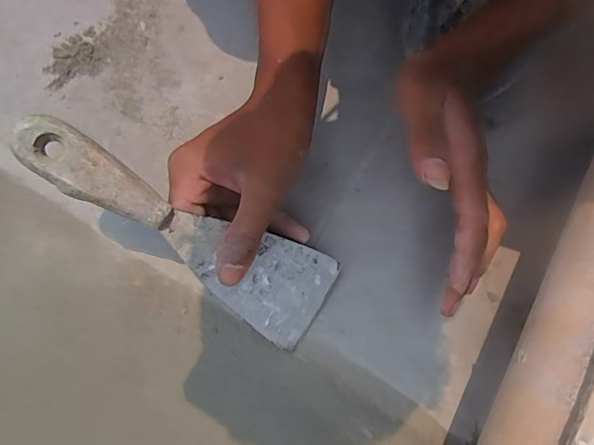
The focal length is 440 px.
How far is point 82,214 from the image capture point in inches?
13.61

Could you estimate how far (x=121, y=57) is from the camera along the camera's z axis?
397mm

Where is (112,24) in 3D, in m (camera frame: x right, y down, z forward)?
(-0.169, -0.182, 0.411)

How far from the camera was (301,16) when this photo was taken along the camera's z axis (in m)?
0.288

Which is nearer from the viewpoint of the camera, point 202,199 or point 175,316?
point 202,199

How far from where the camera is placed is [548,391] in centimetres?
20.8

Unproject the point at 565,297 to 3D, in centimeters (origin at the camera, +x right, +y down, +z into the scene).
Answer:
(14.1, 3.9, 22.8)

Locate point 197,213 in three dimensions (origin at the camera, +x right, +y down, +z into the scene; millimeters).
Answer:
(-62, -6, 280)

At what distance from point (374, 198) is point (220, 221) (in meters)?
0.128

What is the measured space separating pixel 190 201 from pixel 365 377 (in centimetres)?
16.6

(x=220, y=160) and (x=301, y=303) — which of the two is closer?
(x=220, y=160)

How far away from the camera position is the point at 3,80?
39.8 centimetres

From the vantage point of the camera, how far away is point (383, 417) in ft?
0.953

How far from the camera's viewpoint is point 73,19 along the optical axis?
0.417m

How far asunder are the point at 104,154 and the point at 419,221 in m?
0.224

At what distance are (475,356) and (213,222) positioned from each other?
0.201 m

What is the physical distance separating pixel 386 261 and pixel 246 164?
13.2 cm

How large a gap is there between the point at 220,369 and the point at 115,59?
28.4 centimetres

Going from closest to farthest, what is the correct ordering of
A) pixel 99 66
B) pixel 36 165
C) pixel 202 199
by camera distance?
pixel 36 165 → pixel 202 199 → pixel 99 66

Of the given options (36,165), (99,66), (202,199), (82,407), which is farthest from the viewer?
(99,66)

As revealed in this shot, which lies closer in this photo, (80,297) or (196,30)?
(80,297)

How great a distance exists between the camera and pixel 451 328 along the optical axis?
1.010 ft

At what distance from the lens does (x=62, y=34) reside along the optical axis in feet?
1.343
